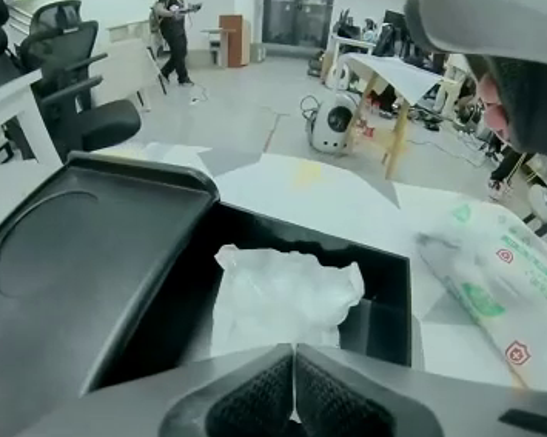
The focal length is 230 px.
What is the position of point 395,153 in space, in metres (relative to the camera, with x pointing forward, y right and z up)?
(1.189, 0.677, 0.375)

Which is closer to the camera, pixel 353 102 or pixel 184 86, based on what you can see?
pixel 353 102

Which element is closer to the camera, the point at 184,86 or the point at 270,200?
the point at 270,200

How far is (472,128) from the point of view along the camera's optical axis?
2.40 m

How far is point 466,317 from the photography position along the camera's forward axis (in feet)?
0.50

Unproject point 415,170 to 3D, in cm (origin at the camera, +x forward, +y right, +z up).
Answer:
(168.4, 114.1, 40.6)

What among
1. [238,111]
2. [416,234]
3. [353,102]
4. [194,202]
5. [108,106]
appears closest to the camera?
[194,202]

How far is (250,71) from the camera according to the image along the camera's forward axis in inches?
145.71

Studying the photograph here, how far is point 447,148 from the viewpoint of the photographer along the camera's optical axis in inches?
81.95

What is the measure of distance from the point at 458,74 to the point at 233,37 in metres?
3.75

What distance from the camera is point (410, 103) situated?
847 mm

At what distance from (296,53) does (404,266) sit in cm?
645.6

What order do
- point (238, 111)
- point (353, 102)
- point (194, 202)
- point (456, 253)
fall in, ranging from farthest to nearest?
point (238, 111)
point (353, 102)
point (456, 253)
point (194, 202)

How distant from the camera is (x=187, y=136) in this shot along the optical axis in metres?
1.87

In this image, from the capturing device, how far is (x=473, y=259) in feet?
0.55

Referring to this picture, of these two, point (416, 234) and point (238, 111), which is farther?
point (238, 111)

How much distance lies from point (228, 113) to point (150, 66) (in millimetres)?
956

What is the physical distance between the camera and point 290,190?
256mm

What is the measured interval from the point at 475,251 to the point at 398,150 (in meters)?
1.20

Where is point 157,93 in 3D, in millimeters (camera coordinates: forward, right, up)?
(2774, -1548, 1677)

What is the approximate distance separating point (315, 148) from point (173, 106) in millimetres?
1739

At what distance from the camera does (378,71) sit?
34.05 inches

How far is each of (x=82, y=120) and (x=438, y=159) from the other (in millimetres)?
2648
